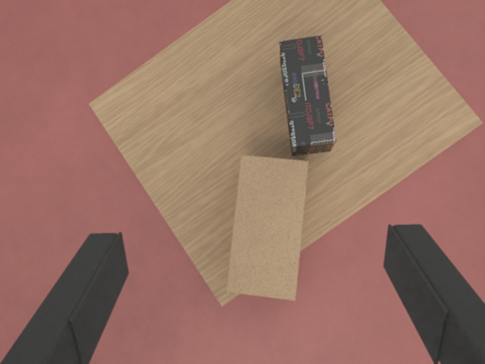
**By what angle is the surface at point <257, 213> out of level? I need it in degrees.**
0°

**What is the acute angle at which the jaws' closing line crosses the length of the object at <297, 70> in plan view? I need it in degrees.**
85°

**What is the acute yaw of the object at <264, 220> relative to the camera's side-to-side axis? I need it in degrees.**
84°

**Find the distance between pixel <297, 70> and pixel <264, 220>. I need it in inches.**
4.6 inches

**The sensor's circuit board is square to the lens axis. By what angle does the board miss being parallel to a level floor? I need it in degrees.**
9°

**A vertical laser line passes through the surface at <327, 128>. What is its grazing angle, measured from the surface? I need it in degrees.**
90°

